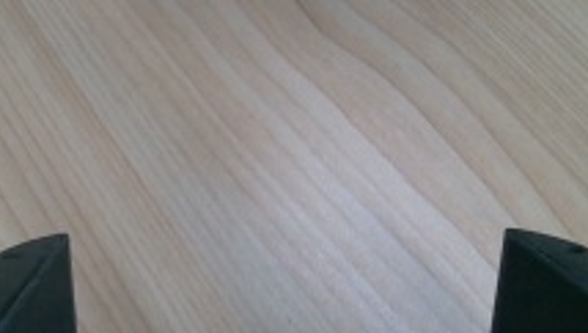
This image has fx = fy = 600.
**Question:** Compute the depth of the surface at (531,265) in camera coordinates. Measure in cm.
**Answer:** 9.0 cm

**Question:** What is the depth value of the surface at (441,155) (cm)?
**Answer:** 16.9 cm

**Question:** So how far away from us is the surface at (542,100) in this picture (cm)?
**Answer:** 18.8 cm

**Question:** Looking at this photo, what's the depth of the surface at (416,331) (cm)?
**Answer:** 14.3 cm

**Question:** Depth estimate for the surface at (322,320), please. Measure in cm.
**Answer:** 13.8 cm

